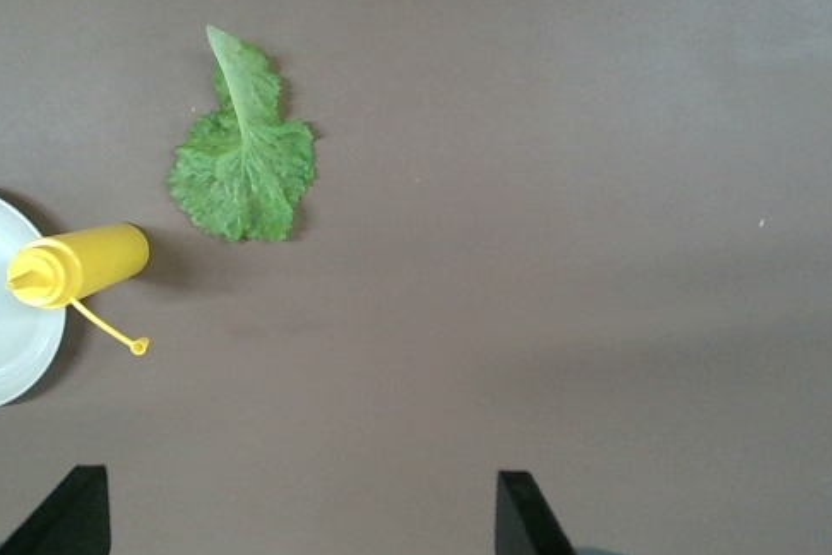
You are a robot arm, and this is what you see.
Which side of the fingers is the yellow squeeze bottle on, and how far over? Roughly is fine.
17 cm left.

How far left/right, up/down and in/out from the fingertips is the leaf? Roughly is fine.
7 cm left / 7 cm up / 39 cm forward.

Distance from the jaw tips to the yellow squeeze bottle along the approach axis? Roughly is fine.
26 cm.

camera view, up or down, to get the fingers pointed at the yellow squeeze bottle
Up.

